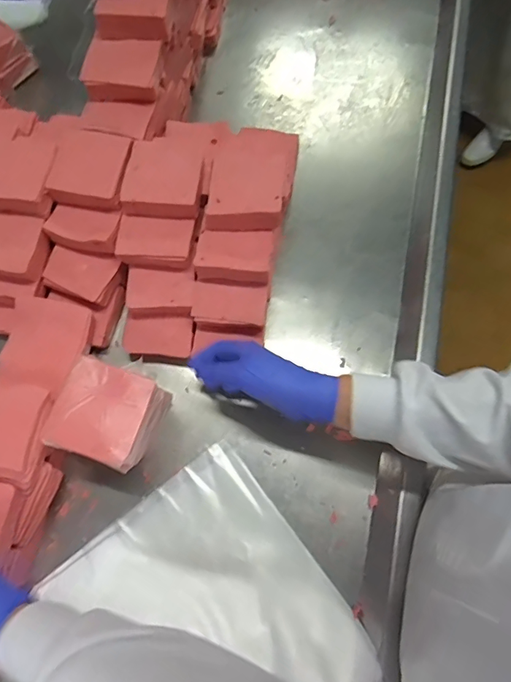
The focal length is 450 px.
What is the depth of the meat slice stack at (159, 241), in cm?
55.1
